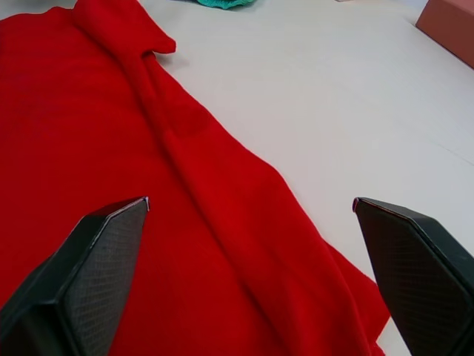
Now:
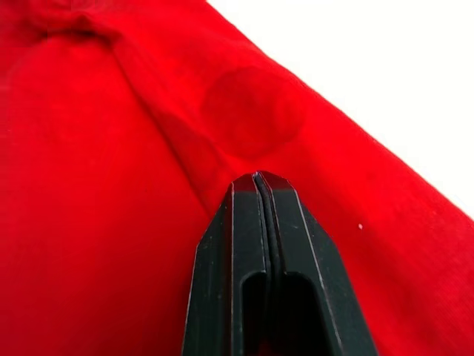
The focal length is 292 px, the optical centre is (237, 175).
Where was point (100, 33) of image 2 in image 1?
[83, 66]
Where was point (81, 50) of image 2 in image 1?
[70, 77]
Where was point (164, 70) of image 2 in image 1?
[124, 88]
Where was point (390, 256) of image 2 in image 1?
[226, 164]
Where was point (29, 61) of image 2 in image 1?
[38, 83]
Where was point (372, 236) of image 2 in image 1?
[220, 157]
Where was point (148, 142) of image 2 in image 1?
[118, 126]
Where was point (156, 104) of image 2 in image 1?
[121, 107]
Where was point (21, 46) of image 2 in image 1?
[31, 73]
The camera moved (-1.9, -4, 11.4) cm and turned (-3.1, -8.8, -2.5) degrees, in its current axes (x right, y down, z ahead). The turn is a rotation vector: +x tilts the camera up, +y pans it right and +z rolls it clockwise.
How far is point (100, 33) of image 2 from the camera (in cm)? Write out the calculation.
Match in image 1: (83, 66)
Lens distortion: small
With the camera's turn undone = (83, 66) rotated by (3.1, 8.8, 2.5) degrees = (139, 50)
Shift in x = 139 − 100 = 39 px
Pixels from centre = 139 − 237 = -98 px
Depth = (focal length × move right − pixels from centre × move ahead) / shift = (292 × (-1.9) − (-98) × 11.4) / 39 = (-554.8 − (-1117.2)) / 39 = 562.4 / 39 = 14.4 cm
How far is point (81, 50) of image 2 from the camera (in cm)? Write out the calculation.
Match in image 1: (70, 77)
Lens distortion: small
With the camera's turn undone = (70, 77) rotated by (3.1, 8.8, 2.5) degrees = (127, 61)
Shift in x = 127 − 81 = 46 px
Pixels from centre = 127 − 237 = -110 px
Depth = (focal length × move right − pixels from centre × move ahead) / shift = (292 × (-1.9) − (-110) × 11.4) / 46 = (-554.8 − (-1254)) / 46 = 699.2 / 46 = 15.2 cm
